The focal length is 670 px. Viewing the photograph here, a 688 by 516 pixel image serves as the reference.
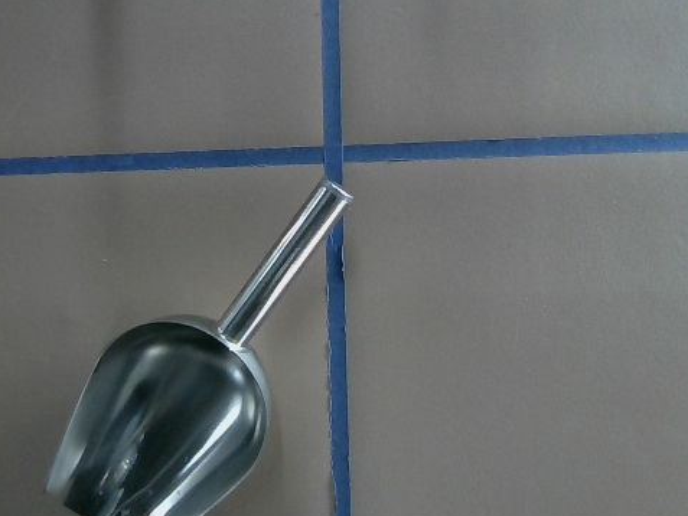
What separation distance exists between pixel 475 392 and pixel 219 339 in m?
0.15

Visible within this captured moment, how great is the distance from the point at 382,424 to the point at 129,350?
145 millimetres

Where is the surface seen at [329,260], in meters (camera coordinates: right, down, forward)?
(-0.008, 0.001, 0.378)

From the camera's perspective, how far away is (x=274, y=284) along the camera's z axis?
329 millimetres

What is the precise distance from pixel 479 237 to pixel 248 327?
138 millimetres

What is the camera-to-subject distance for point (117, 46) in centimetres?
37.8

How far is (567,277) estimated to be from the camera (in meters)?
0.38

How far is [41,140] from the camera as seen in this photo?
0.38m

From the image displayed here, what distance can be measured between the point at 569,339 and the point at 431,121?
142 millimetres

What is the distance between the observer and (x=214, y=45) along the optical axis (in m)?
0.38

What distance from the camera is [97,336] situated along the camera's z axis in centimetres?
38.6

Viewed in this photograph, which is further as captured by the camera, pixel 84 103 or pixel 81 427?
pixel 84 103

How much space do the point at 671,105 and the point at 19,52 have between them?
0.37 meters

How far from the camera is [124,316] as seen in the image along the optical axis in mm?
384

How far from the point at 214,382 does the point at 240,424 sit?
26 mm

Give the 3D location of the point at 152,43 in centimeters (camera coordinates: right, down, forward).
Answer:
(-11.1, -12.5, 37.7)

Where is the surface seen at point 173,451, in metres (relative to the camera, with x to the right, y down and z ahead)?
(-0.089, 0.101, 0.350)

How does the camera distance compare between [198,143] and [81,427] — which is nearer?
[81,427]

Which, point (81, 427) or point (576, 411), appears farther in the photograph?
point (576, 411)

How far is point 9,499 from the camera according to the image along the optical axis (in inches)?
15.30

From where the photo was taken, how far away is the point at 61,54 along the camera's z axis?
0.38 m
